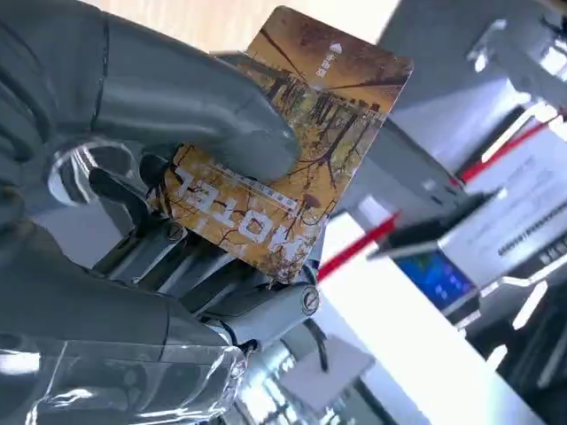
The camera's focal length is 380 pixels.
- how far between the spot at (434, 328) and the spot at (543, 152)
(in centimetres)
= 345.4
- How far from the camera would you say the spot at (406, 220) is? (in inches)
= 53.5
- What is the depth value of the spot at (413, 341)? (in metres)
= 3.164
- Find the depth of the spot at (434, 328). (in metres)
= 3.294
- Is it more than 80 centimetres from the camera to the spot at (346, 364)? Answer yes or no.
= Yes
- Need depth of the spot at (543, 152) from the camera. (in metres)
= 5.166
